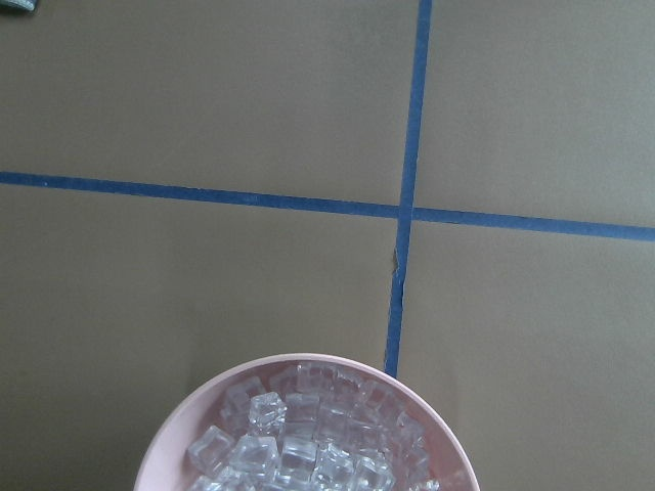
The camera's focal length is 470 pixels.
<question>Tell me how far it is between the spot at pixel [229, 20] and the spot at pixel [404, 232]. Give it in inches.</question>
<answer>9in</answer>
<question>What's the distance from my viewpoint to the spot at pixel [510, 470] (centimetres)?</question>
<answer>35cm</answer>
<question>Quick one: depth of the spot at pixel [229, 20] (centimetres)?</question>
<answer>38cm</answer>
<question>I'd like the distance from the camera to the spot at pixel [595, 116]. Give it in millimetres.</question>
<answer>362mm</answer>
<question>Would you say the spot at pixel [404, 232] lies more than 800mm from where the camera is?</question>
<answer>no</answer>
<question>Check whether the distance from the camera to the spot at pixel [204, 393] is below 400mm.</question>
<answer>yes</answer>
